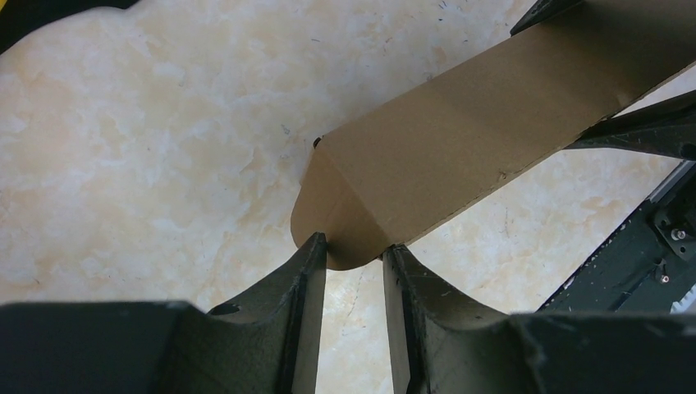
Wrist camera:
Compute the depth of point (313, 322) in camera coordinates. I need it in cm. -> 10.5 cm
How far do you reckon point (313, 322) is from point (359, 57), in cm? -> 29.7 cm
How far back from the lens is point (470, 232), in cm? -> 36.5 cm
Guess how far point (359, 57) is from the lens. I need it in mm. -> 346 mm
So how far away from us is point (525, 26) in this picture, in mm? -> 184 mm
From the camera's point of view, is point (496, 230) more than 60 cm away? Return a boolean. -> false
